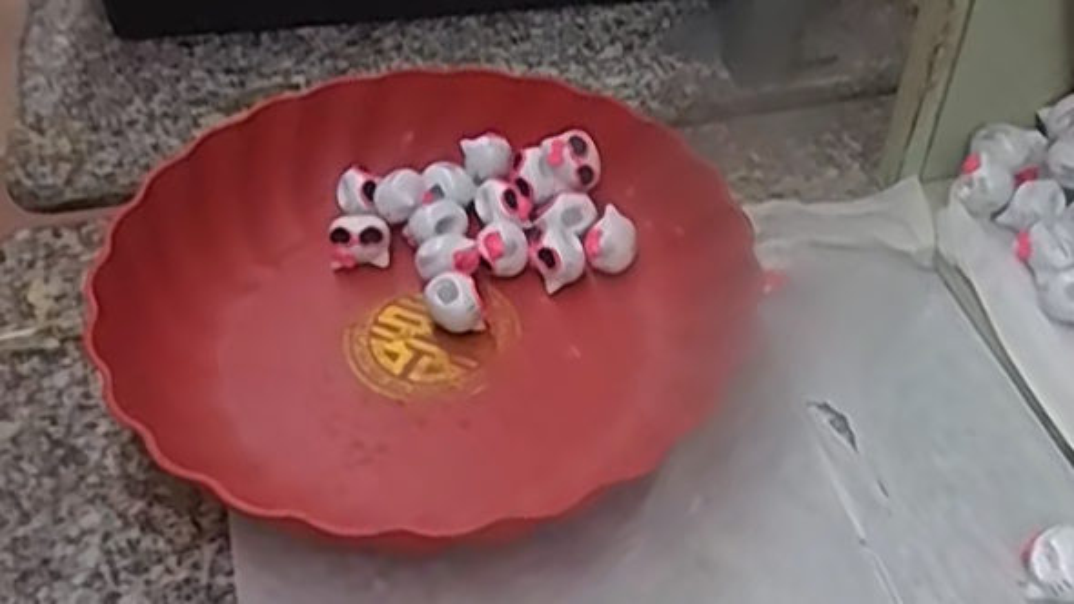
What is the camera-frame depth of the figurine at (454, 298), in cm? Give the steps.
Edge pixels: (424, 302), (482, 302)
Physical size across the line of sight ≈ 2.4 cm
Size in the image = 482 - 424 = 58 px
Focal length ≈ 1120 px
Depth = focal length × physical size / size in the image = 1120 × 2.4 / 58 = 46.3 cm
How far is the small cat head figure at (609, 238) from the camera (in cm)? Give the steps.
Edge pixels: (629, 219), (592, 268)
Physical size across the line of sight ≈ 2.6 cm
Size in the image = √((629 - 592)² + (268 - 219)²) = 61 px
Depth = focal length × physical size / size in the image = 1120 × 2.6 / 61 = 47.7 cm
